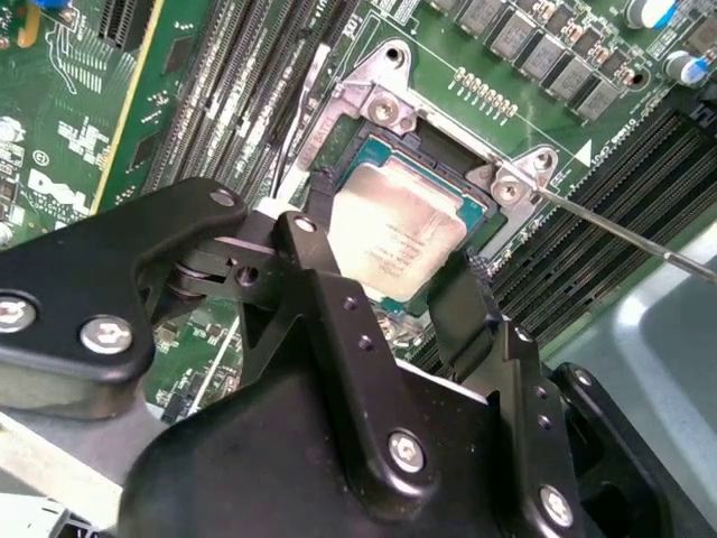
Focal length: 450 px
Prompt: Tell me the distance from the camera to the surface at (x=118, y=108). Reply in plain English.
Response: It's about 0.136 m away.

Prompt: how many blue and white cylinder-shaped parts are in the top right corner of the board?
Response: there are two of them.

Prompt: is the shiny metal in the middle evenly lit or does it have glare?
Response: bright with some glare

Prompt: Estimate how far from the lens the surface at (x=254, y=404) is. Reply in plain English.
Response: 0.064 m.

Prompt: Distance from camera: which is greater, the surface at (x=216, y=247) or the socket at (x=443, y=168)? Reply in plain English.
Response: The socket at (x=443, y=168) is farther.

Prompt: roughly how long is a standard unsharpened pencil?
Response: it's about 19 cm long, or around 7.5 inches.

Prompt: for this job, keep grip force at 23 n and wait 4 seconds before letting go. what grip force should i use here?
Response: the grip force should be 23 n.

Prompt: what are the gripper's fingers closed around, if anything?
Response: they're around a square processor chip with a silvery metal top.

